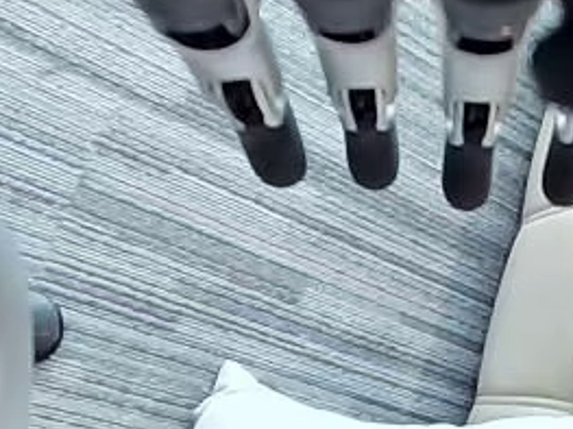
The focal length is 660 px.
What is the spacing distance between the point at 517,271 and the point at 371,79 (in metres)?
0.531

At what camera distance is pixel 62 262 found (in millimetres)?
564

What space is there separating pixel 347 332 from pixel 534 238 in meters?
0.209

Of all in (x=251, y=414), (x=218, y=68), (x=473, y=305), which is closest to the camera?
(x=218, y=68)

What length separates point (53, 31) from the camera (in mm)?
594

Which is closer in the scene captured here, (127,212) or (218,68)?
(218,68)

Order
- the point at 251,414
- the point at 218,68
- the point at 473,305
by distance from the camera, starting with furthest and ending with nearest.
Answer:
1. the point at 473,305
2. the point at 251,414
3. the point at 218,68

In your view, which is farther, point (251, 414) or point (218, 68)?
point (251, 414)

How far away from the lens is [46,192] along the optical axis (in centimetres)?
57.2

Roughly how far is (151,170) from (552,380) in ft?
1.217

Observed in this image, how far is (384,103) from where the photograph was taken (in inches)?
6.41

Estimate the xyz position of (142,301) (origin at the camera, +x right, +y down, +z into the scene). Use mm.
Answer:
(-111, 73, 573)

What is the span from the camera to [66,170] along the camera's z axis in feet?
1.896

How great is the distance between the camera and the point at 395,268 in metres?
0.633

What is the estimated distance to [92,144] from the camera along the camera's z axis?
58.6cm

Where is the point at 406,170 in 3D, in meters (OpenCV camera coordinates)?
(0.116, -0.043, 0.654)

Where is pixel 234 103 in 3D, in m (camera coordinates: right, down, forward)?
(-0.010, -0.023, 0.154)

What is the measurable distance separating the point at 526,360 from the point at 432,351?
0.105 metres

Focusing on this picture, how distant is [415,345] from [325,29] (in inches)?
20.93

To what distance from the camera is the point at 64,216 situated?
57.2cm

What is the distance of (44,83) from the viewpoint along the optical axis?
23.06 inches

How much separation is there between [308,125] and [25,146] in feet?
0.720
